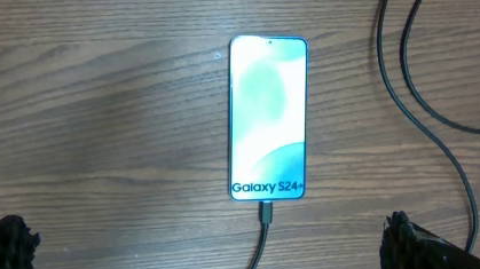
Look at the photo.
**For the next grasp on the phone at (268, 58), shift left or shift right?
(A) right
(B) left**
A

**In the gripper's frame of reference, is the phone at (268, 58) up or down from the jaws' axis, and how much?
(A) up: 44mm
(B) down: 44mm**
B

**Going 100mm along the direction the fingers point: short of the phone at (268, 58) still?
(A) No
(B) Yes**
B

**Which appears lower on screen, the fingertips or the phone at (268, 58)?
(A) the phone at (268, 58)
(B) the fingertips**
B

